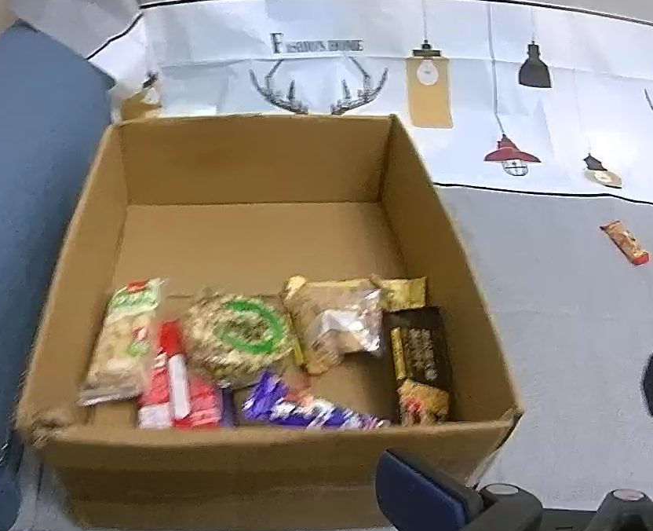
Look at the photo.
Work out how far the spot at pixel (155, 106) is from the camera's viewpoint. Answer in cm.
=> 73.7
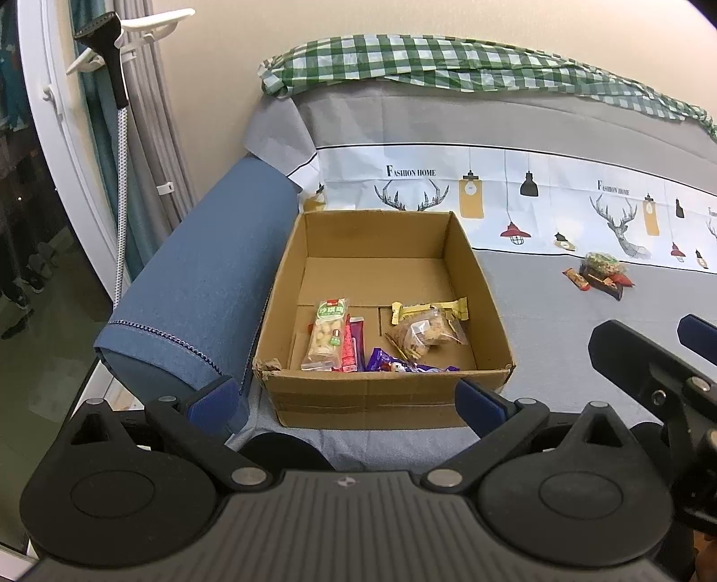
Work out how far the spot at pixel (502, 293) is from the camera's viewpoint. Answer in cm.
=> 59.3
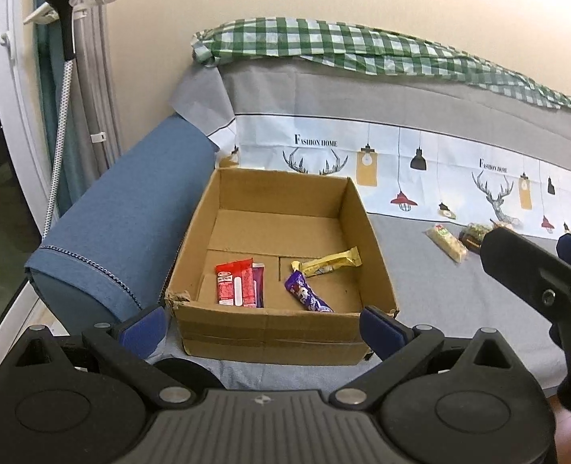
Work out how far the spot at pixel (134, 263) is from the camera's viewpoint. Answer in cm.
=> 36.8
